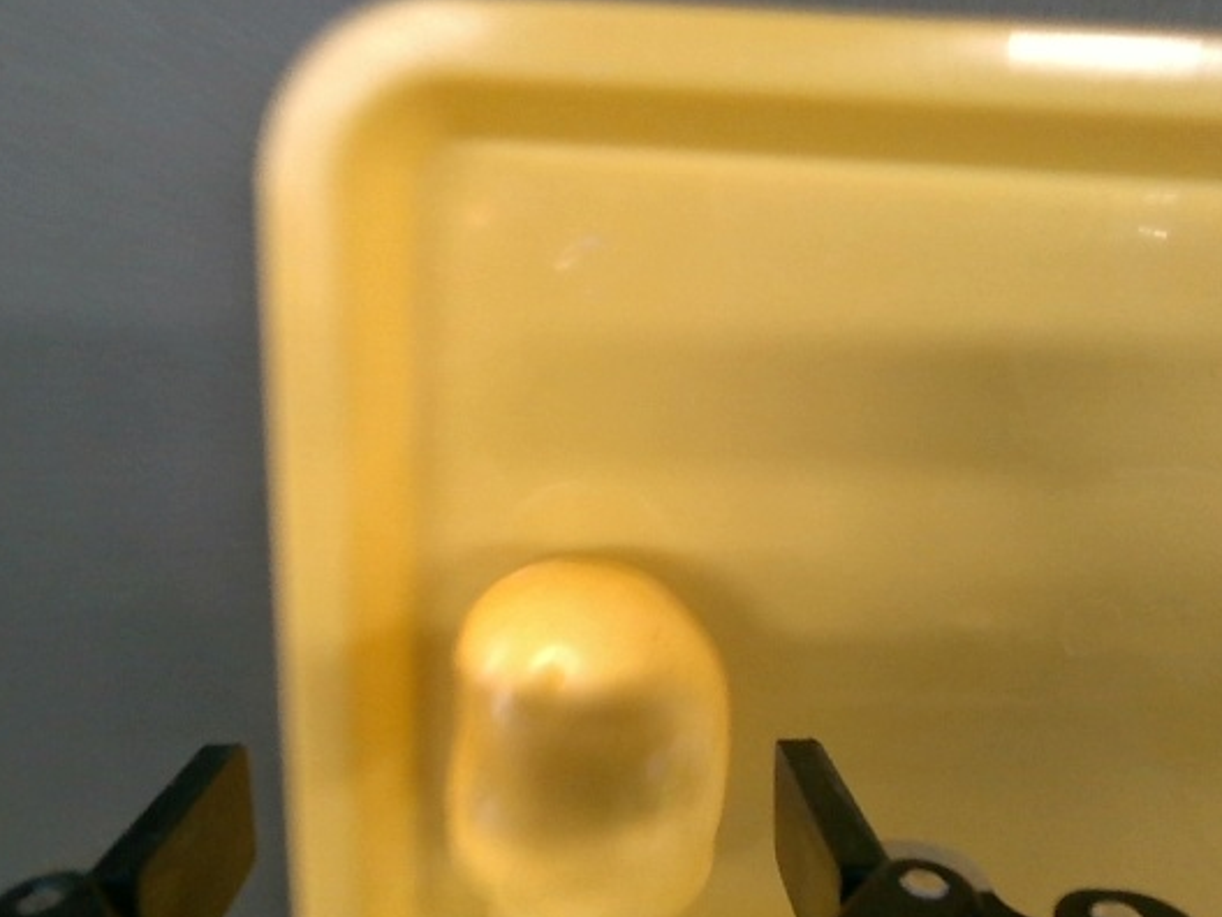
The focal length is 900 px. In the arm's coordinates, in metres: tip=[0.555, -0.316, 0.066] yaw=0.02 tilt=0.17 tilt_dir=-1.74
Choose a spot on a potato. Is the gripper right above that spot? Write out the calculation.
Potato: pixel (589, 756)
Where the gripper would land: (525, 735)
Gap right in the picture ≈ 0.013 m
Gap up in the picture ≈ -0.004 m
Picture right, in the arm's axes = (cos(yaw), sin(yaw)) = (cos(0.02), sin(0.02)) = (1.000, 0.020)
Picture up, in the arm's axes = (-sin(yaw), cos(yaw)) = (-0.020, 1.000)
Move = gap right * picture right + gap up * picture up = 0.013 * (1.000, 0.020) + (-0.004) * (-0.020, 1.000) = (0.013, -0.004) m
Target = tip + move = (0.555, -0.316) + (0.013, -0.004) = (0.568, -0.320) m
Length of the move = sqrt(0.013^2 + (-0.004)^2) = 0.014 m
Lined up (within 0.02 m)? 0.014 < 0.02, so yes
